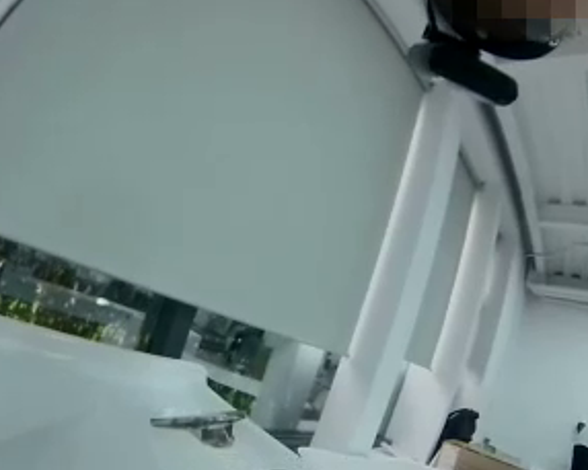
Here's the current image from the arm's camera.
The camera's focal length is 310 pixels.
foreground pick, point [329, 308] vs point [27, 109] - Point [27, 109]
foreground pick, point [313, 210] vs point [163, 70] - Point [163, 70]
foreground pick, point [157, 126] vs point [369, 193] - Point [157, 126]
